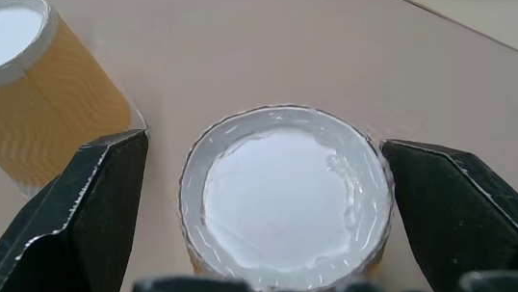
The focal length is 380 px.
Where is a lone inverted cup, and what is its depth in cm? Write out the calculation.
Position in the image: (287, 198)
Opposite edges: (180, 210), (394, 190)
Apparent size = sqrt((394 - 180)**2 + (210 - 190)**2) = 215 px
Real size ~ 5.2 cm
Depth = focal length * real size / apparent size = 380 * 5.2 / 215 = 9.2 cm
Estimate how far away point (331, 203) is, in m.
0.09
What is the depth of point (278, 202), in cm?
9.2
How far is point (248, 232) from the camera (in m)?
0.09
